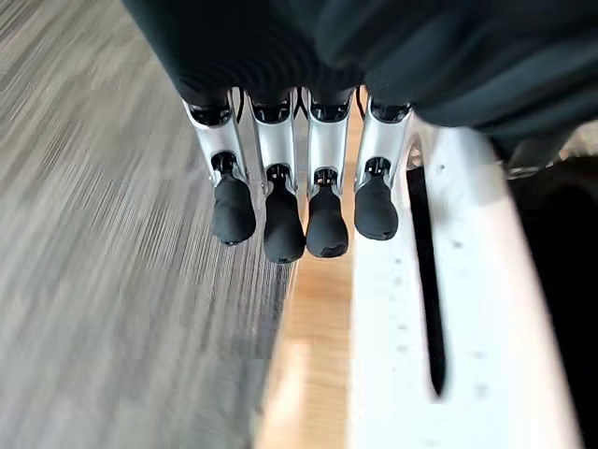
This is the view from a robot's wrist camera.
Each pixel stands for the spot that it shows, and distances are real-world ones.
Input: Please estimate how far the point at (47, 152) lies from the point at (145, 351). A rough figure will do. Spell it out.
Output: fifty-two centimetres
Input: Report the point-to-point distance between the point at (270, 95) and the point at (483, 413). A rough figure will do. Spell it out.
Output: twelve centimetres
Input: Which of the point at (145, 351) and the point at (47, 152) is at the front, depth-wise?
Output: the point at (145, 351)
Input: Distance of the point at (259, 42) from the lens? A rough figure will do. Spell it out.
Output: six centimetres
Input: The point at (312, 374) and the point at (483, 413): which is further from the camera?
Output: the point at (312, 374)
